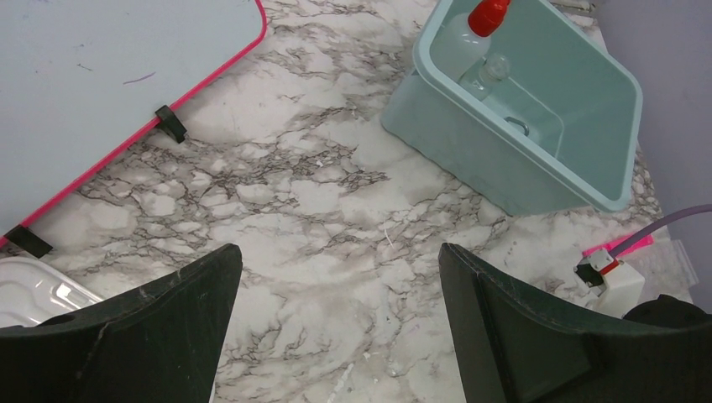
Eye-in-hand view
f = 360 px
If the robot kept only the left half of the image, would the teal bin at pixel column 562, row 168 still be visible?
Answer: no
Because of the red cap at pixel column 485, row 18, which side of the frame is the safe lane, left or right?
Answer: left
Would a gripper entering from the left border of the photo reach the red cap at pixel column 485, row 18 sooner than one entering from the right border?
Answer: no
